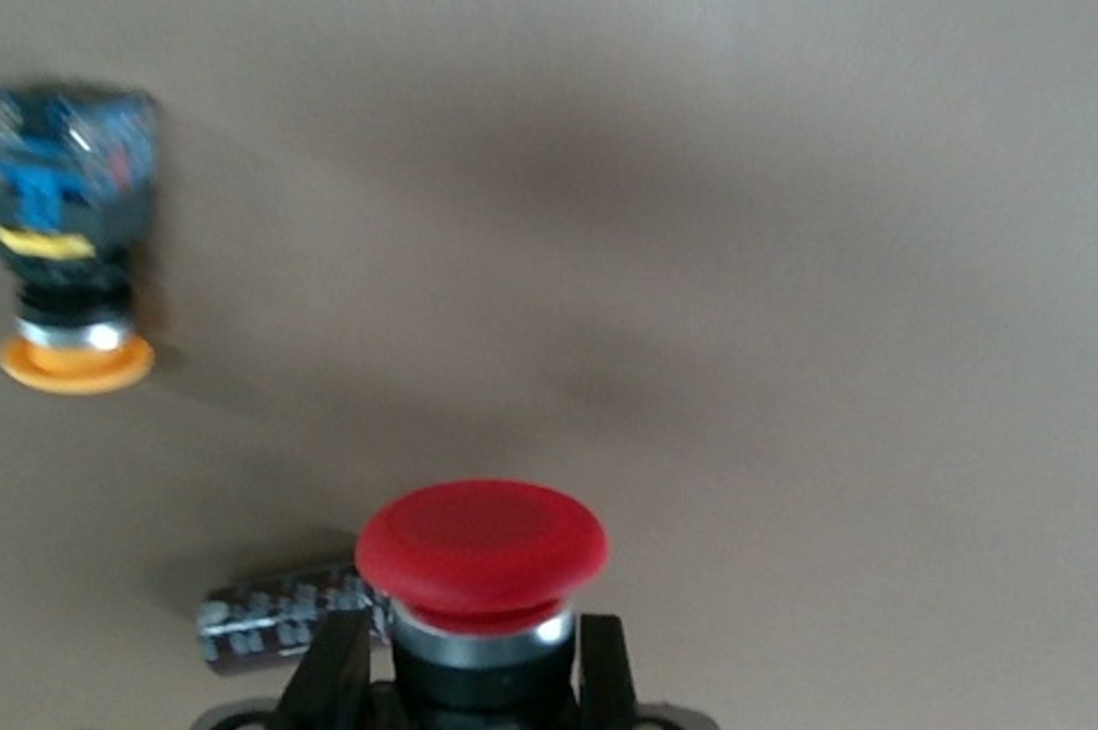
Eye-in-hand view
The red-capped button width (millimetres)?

38

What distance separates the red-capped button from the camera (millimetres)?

134

